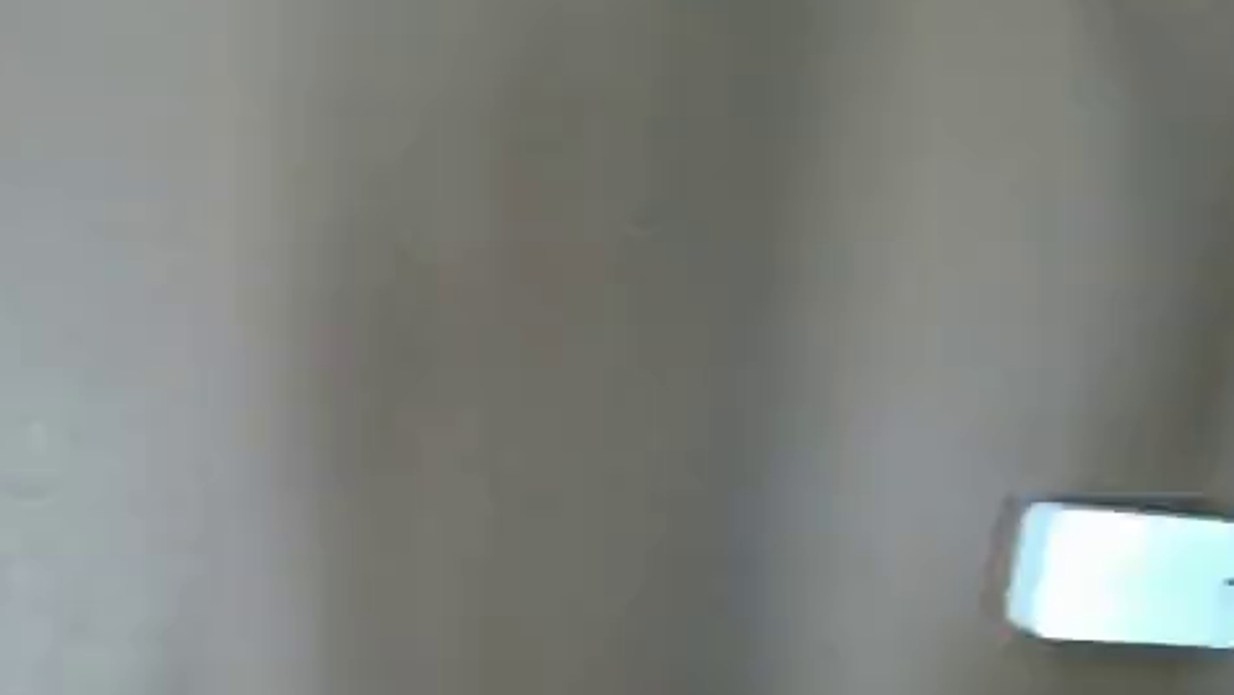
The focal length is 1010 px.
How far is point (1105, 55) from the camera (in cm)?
62.9
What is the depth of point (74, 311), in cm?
51.5
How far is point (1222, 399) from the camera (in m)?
0.691
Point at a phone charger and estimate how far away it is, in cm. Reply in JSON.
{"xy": [1099, 573], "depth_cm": 65.8}
